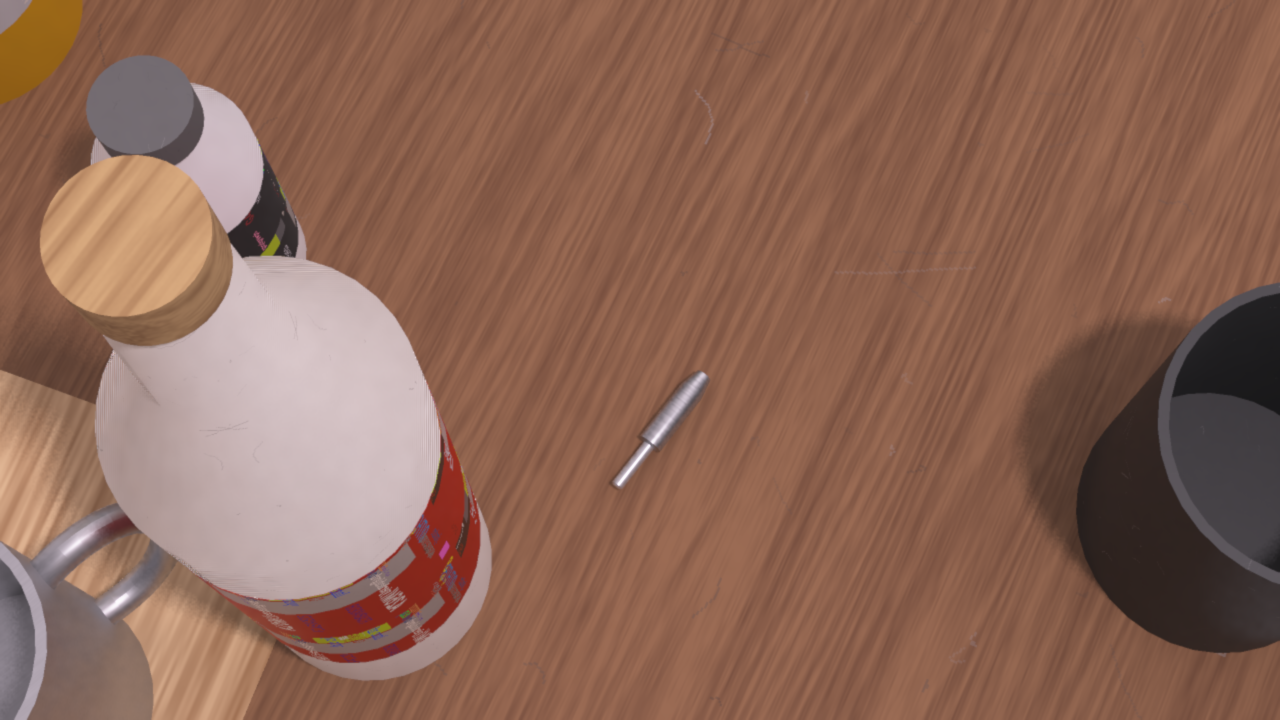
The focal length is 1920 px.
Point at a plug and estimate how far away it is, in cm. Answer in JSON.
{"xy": [665, 423], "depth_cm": 62.6}
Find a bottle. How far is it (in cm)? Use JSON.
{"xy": [269, 427], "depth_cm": 39.8}
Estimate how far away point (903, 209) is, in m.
0.656
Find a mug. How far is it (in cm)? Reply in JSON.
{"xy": [75, 628], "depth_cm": 53.6}
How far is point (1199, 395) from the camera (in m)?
0.631
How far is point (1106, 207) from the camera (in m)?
0.655
